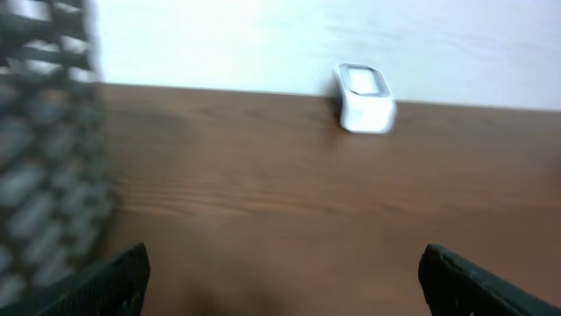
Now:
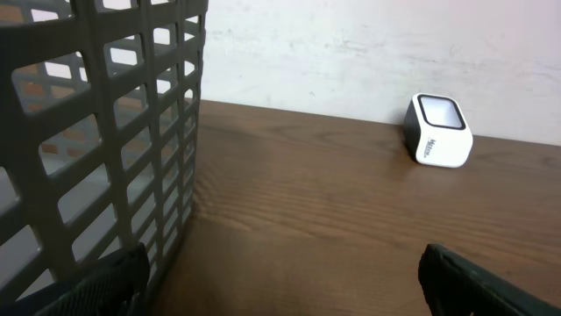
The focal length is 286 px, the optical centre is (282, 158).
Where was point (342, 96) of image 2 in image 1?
[269, 71]
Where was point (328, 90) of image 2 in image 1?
[254, 65]
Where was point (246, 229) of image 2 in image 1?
[179, 216]
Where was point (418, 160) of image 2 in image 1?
[347, 129]
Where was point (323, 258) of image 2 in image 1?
[260, 232]
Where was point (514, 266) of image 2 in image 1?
[426, 212]
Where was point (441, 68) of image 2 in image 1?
[359, 39]
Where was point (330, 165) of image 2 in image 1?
[262, 141]
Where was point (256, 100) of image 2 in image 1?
[179, 80]
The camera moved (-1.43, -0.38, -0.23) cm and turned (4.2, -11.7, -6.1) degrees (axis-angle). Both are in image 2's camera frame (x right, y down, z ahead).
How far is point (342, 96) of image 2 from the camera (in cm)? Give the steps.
In image 1: (269, 71)
Lens distortion: small
Without the rotation = (269, 71) rotated by (-4.2, 11.7, 6.1) degrees = (336, 95)
Disparity in x = 336 − 342 = -6 px, too small to triangulate
Estimated depth ≈ 60.1 cm
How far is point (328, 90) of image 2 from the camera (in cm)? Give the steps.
In image 1: (254, 65)
Lens distortion: small
Without the rotation = (254, 65) rotated by (-4.2, 11.7, 6.1) degrees = (321, 88)
Disparity in x = 321 − 328 = -7 px, too small to triangulate
Estimated depth ≈ 59.7 cm
